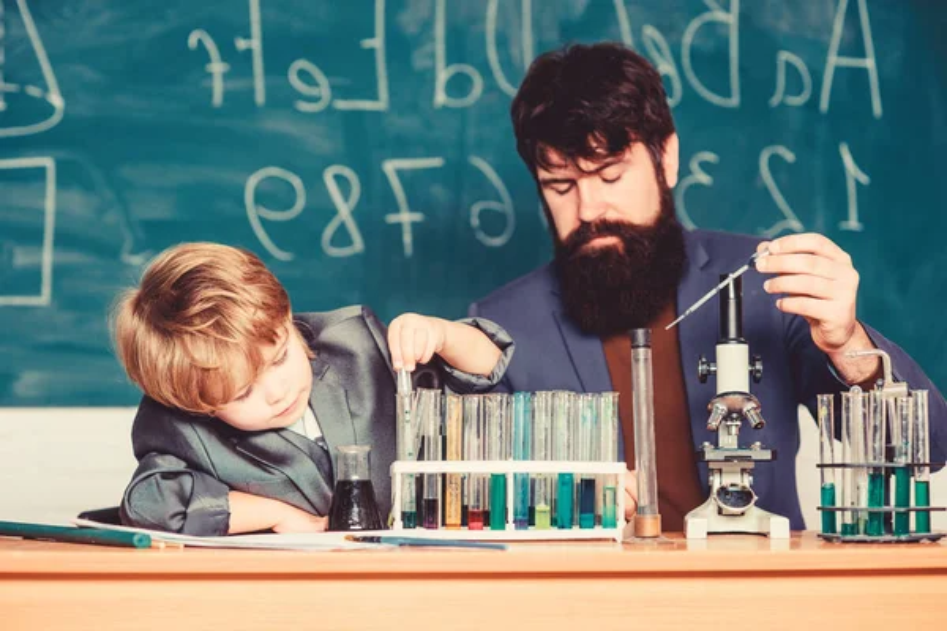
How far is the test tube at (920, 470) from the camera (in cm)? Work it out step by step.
Edge pixels: (920, 390), (923, 533)
Physical size: about 14.8 cm
Apparent size = sqrt((923 - 920)^2 + (533 - 390)^2) = 143 px
Focal length: about 2410 px
Distance from the camera = focal length * physical size / apparent size = 2410 * 14.8 / 143 = 249.4 cm
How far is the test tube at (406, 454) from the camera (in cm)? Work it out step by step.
Edge pixels: (407, 371), (406, 527)
Physical size: about 16.8 cm
Apparent size = sqrt((407 - 406)^2 + (527 - 371)^2) = 156 px
Distance from the camera = focal length * physical size / apparent size = 2410 * 16.8 / 156 = 259.5 cm
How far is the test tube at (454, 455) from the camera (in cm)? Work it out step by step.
Edge pixels: (454, 394), (453, 529)
Physical size: about 14.5 cm
Apparent size = sqrt((454 - 453)^2 + (529 - 394)^2) = 135 px
Distance from the camera = focal length * physical size / apparent size = 2410 * 14.5 / 135 = 258.9 cm
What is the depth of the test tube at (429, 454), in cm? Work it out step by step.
Edge pixels: (429, 388), (431, 528)
Physical size: about 15.1 cm
Apparent size = sqrt((431 - 429)^2 + (528 - 388)^2) = 140 px
Distance from the camera = focal length * physical size / apparent size = 2410 * 15.1 / 140 = 259.9 cm
